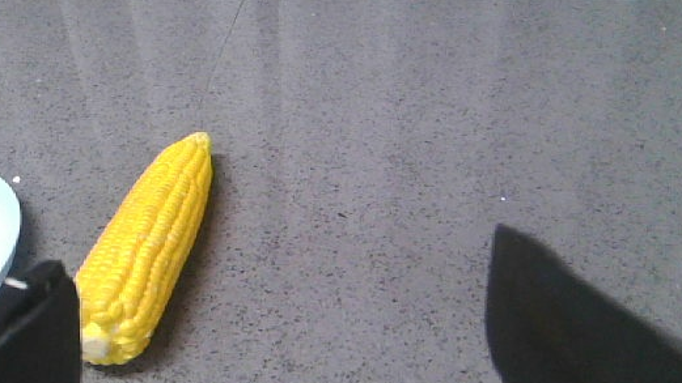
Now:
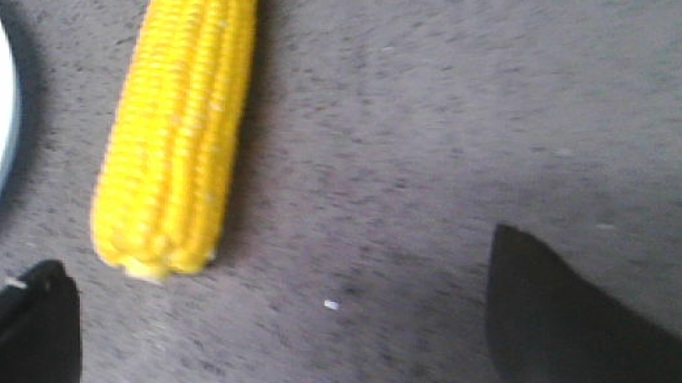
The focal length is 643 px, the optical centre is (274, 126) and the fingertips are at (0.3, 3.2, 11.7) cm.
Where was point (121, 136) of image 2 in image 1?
[101, 245]
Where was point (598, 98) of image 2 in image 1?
[435, 273]
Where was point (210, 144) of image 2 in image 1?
[163, 257]
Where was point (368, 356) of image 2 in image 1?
out of view
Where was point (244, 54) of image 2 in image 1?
[194, 219]
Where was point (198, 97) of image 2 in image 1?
[160, 227]
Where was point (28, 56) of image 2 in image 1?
[26, 233]
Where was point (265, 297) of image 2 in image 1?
out of view
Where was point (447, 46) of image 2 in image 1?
[336, 239]
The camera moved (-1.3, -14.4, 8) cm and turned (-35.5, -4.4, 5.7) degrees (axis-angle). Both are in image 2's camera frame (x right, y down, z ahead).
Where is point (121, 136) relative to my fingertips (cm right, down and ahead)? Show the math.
Match in image 1: (101, 245)
Lens distortion: small
With the camera's turn undone = (101, 245) rotated by (35.5, 4.4, -5.7) degrees = (136, -156)
Shift in y = -156 - 136 = -292 px
Pixels from centre = -156 - 126 = -282 px
Depth = (focal length * move down - pixels from centre * move ahead) / shift = (643 * (-14.4) - (-282) * 8) / (-292) = (-9259.2 - (-2256)) / (-292) = -7003.2 / (-292) = 24.0 cm
Right of the camera = (x - centre x) * depth / focal length = (121 - 274) * 24.0 / 643 = -5.7 cm
Down from the camera = (y - centre y) * depth / focal length = (136 - 126) * 24.0 / 643 = 0.4 cm
From the fingertips = (right, down, depth) - fingertips = (-5.7, 0.4, 24.0) - (0.3, 3.2, 11.7) = (-6.0, -2.8, 12.3) cm
Would closing now pinch that exact spot? no
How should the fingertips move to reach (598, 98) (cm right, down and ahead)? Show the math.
Match in image 1: (435, 273)
Lens distortion: small
With the camera's turn undone = (435, 273) rotated by (35.5, 4.4, -5.7) degrees = (496, -165)
Shift in y = -165 - 98 = -263 px
Pixels from centre = -165 - 126 = -291 px
Depth = (focal length * move down - pixels from centre * move ahead) / shift = (643 * (-14.4) - (-291) * 8) / (-263) = (-9259.2 - (-2328)) / (-263) = -6931.2 / (-263) = 26.4 cm
Right of the camera ~ 13.1 cm
Down from the camera ~ -1.1 cm
From the fingertips = (right, down, depth) - fingertips = (13.1, -1.1, 26.4) - (0.3, 3.2, 11.7) = (12.8, -4.3, 14.7) cm
Would closing now pinch that exact spot? no
